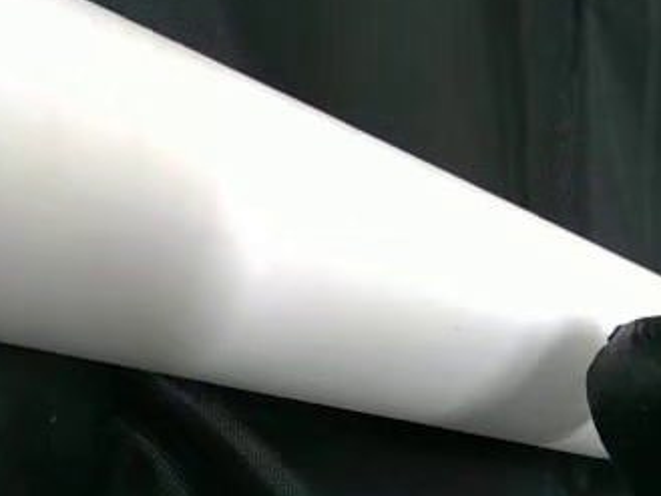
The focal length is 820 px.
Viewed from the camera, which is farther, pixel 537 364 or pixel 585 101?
pixel 585 101

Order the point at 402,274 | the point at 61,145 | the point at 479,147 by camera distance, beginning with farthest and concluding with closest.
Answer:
the point at 479,147
the point at 402,274
the point at 61,145

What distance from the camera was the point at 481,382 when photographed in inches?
3.88

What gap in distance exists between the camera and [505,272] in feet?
0.32

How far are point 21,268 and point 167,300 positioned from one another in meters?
0.01

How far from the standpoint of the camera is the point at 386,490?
0.11 meters

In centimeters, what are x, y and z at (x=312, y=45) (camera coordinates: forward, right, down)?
(12.8, -0.3, -3.1)

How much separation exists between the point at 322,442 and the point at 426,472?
0.73 inches

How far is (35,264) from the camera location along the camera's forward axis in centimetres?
6.8

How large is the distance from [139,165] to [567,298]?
2.27 inches

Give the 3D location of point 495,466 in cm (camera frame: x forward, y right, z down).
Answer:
(12.4, 2.5, 3.4)

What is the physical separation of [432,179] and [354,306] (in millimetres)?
19

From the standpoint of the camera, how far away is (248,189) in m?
0.07

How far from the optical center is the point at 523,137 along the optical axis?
0.529ft

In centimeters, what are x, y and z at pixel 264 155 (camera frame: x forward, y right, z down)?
(7.7, -0.6, -0.9)

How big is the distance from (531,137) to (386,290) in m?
0.09

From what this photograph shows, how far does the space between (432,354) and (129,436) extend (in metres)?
0.04

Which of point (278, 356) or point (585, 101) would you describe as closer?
point (278, 356)

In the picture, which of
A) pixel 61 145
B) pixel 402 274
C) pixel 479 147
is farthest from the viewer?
pixel 479 147

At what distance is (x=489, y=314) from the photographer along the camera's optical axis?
0.10 metres

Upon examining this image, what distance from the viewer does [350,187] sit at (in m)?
0.08

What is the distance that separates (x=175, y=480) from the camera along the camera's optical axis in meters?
0.10

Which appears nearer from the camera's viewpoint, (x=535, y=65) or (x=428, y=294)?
(x=428, y=294)
